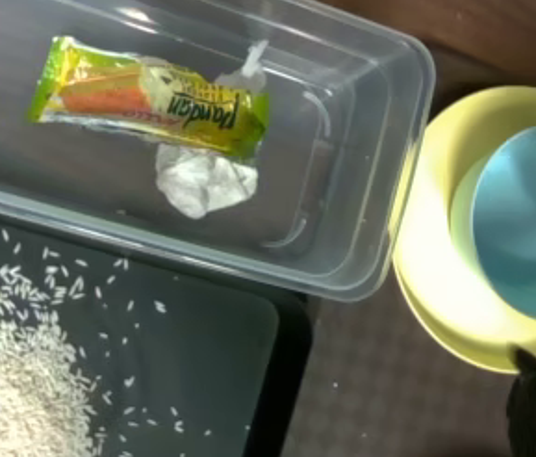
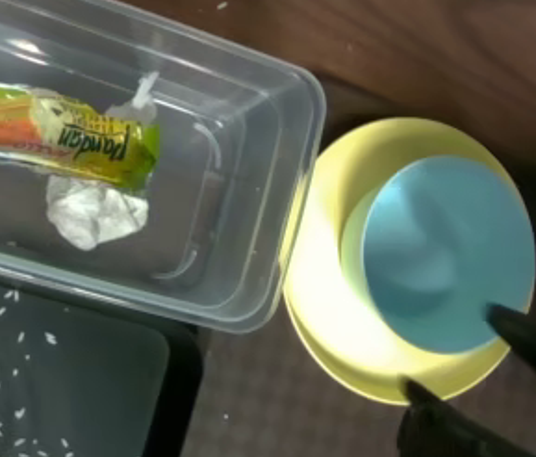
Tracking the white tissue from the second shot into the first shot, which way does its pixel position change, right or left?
right
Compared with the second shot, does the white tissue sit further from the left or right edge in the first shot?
left
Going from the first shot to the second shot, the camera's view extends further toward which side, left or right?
right
